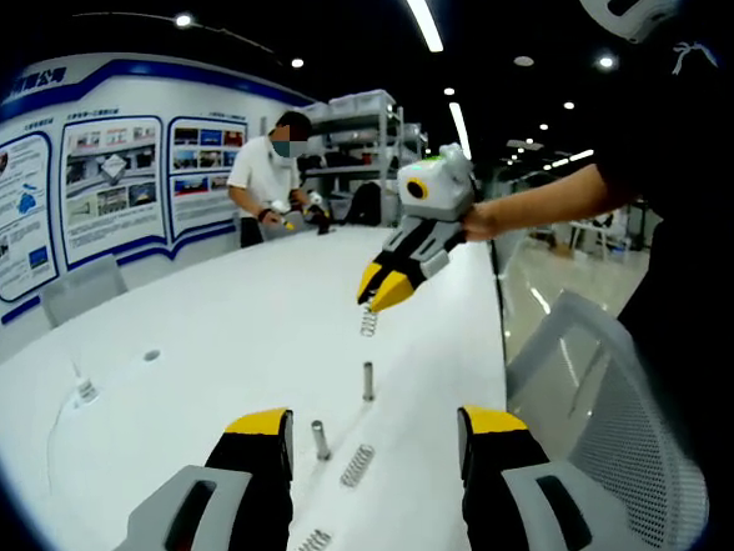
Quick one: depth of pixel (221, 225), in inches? about 89 inches
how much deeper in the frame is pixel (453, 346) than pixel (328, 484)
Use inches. about 9 inches
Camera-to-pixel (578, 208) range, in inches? about 11 inches
